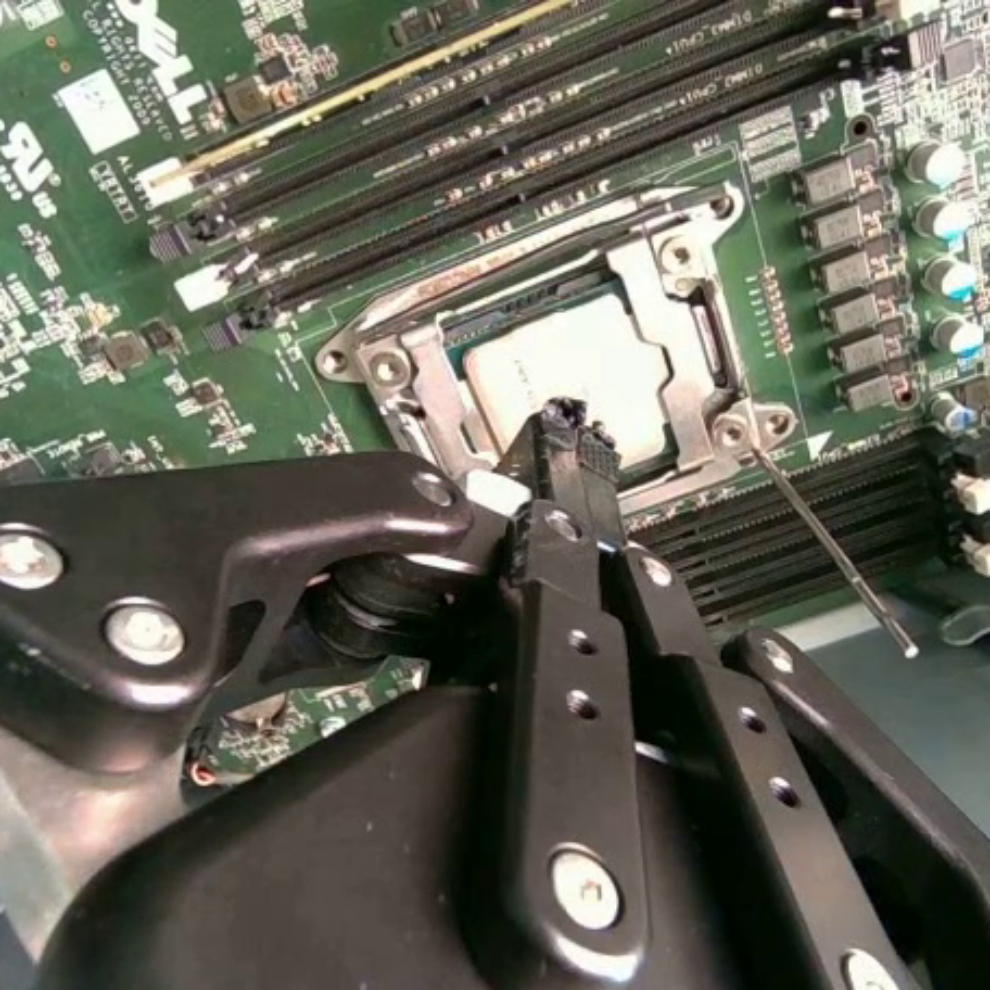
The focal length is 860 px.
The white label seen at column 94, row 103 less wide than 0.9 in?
yes
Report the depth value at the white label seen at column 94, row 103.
0.174 m from the camera.
